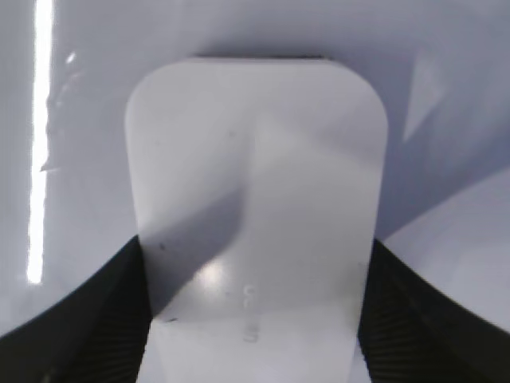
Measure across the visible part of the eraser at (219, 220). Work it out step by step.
True size ≈ 6.5 cm
Edge pixels: (136, 220), (375, 220)
Apparent size = 375 − 136 = 239 px
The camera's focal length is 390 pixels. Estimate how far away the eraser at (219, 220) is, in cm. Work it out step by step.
Distance from the camera = focal length × true size ÷ apparent size = 390 × 6.5 ÷ 239 = 10.6 cm
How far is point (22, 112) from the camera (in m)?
0.14
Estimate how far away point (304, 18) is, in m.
0.11
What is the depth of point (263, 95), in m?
0.10
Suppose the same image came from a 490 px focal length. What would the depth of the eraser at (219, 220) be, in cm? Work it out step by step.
Distance from the camera = focal length × true size ÷ apparent size = 490 × 6.5 ÷ 239 = 13.3 cm
